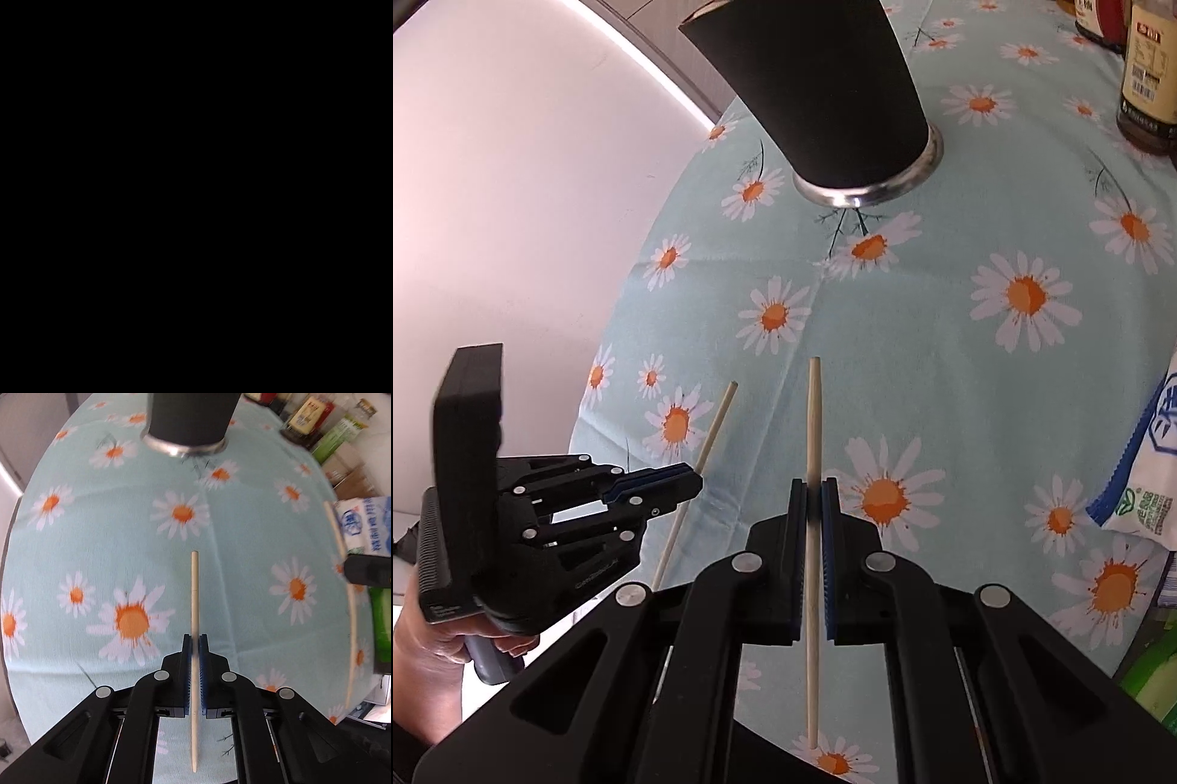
**What distance separates point column 915, row 335 from the camera?**
18.9 cm

**farther from camera: point column 912, row 248 than point column 912, row 612? (Y/N)**
Y

**Estimate the camera's range to point column 749, row 363.**
24.0 cm

**Between point column 933, row 592 and point column 1024, row 592, which is further from where the shot was taken?**
Point column 1024, row 592

**how far away is point column 1125, row 394 from the camera in this shot**
12.4 cm

